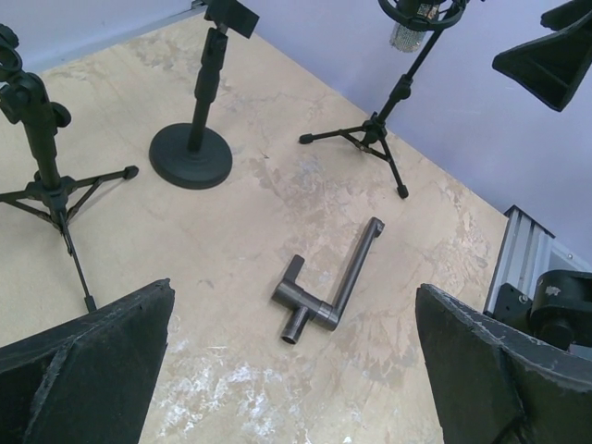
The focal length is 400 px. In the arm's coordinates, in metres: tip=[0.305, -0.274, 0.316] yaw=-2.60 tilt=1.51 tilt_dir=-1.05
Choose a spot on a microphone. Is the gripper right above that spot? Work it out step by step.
Microphone: at (406, 39)
Spot straight below the gripper: (199, 436)
Gap right in the picture: about 0.142 m
Gap up in the picture: about 0.385 m
Picture right, in the arm's axes = (cos(yaw), sin(yaw)) = (cos(-2.60), sin(-2.60)) = (-0.857, -0.516)
Picture up, in the arm's axes = (-sin(yaw), cos(yaw)) = (0.516, -0.857)
Move = gap right * picture right + gap up * picture up = 0.142 * (-0.857, -0.516) + 0.385 * (0.516, -0.857) = (0.077, -0.403) m
Target = tip + move = (0.305, -0.274) + (0.077, -0.403) = (0.382, -0.677) m
Length of the move = sqrt(0.077^2 + (-0.403)^2) = 0.410 m
Lined up (within 0.02 m)? 0.410 >= 0.02, so no
